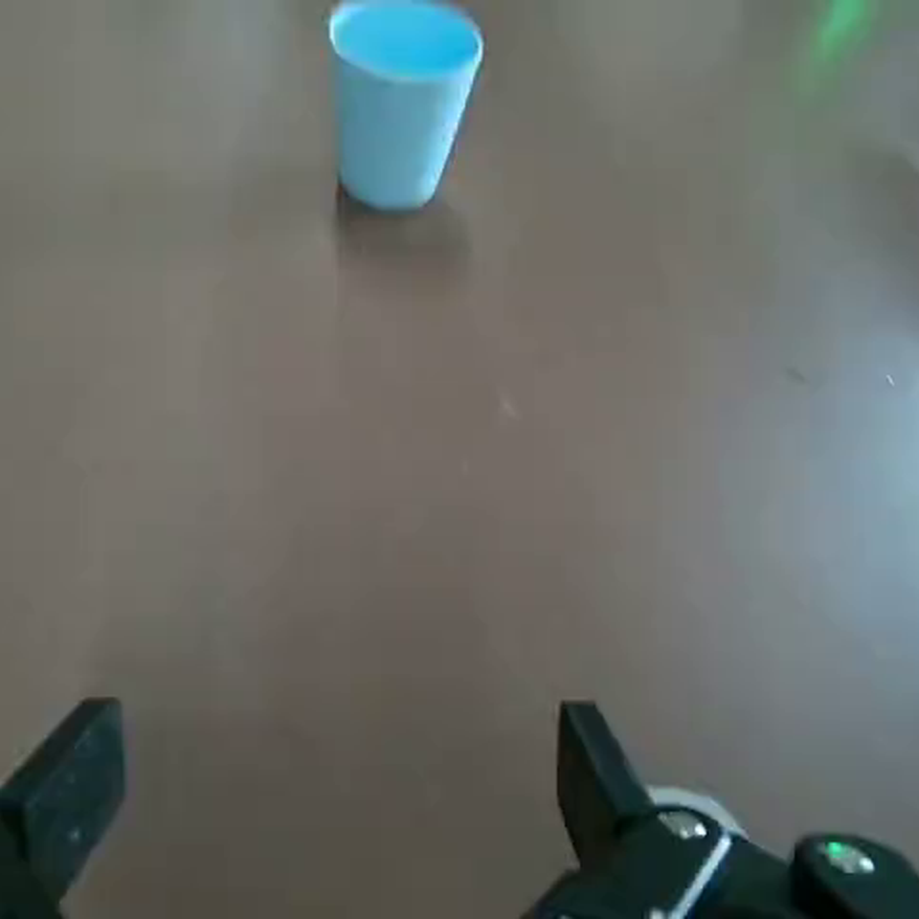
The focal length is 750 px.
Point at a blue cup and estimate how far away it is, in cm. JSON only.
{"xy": [408, 56], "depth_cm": 39.5}
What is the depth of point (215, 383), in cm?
32.9
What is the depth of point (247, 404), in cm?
32.6
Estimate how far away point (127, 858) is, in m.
0.227
